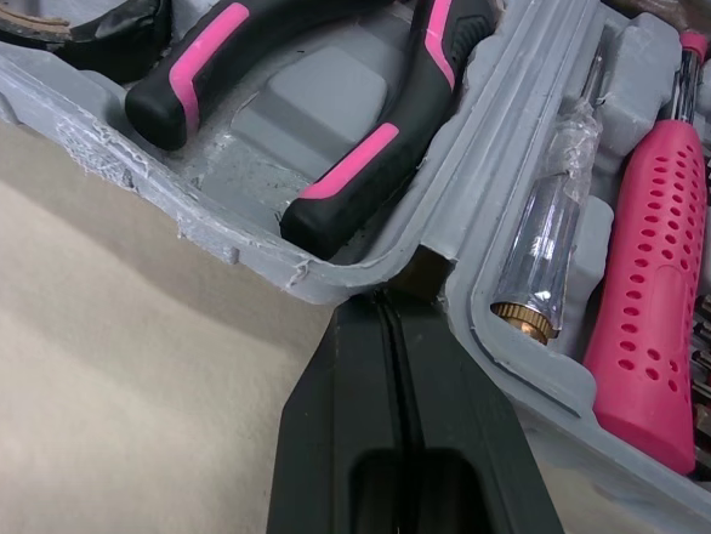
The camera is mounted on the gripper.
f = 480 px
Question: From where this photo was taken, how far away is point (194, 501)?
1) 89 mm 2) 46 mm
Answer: 1

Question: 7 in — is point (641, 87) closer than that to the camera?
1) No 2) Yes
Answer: 2

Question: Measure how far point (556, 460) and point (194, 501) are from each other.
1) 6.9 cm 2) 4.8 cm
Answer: 1

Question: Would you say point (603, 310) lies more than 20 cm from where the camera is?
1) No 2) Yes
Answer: 1

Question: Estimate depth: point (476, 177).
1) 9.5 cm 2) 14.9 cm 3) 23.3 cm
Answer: 1

